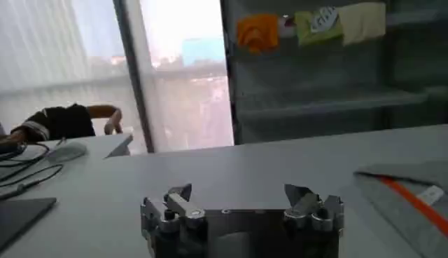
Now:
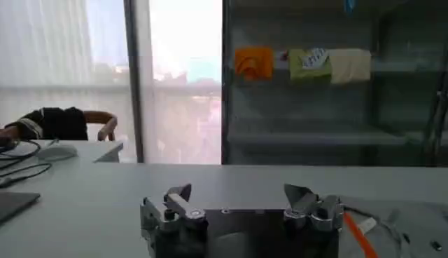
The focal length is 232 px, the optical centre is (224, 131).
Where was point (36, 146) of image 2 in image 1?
[45, 148]
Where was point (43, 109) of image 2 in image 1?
[45, 110]
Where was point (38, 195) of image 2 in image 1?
[55, 199]
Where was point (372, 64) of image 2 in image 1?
[386, 17]
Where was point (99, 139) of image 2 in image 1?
[107, 133]
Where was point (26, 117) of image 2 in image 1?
[31, 120]
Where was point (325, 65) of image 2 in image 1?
[336, 25]
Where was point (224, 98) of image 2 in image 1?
[230, 75]
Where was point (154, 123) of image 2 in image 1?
[159, 110]
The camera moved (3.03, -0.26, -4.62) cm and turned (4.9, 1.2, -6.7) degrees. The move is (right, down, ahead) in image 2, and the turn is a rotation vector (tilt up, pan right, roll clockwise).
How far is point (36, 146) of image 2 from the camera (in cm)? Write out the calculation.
Same point in image 1: (45, 148)
Lens distortion: small
With the camera's turn undone = (45, 148) rotated by (-4.9, -1.2, 6.7) degrees = (34, 147)
Parallax in x = 34 − 36 = -2 px, too small to triangulate
Depth by eye ≈ 77.1 cm
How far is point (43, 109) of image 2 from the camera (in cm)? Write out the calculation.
Same point in image 1: (45, 110)
Lens distortion: small
With the camera's turn undone = (45, 110) rotated by (-4.9, -1.2, 6.7) degrees = (41, 109)
Parallax in x = 41 − 43 = -2 px, too small to triangulate
Depth by eye ≈ 153.0 cm
